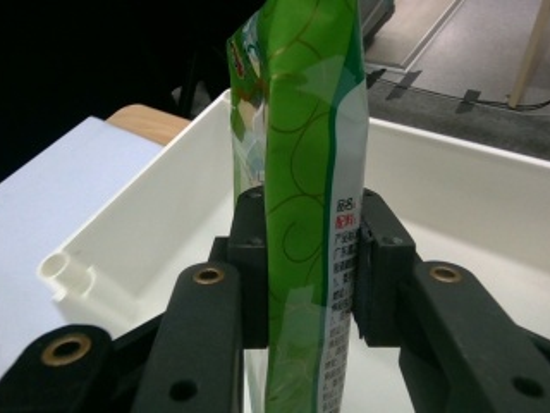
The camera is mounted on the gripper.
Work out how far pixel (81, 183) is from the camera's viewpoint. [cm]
39.5 cm
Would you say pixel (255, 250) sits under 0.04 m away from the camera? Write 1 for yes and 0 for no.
0
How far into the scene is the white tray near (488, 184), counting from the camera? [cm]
21.8 cm
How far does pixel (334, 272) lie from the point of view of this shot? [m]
0.079 m
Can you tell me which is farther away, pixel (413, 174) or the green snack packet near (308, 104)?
Pixel (413, 174)
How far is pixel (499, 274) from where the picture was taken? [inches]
9.4 in
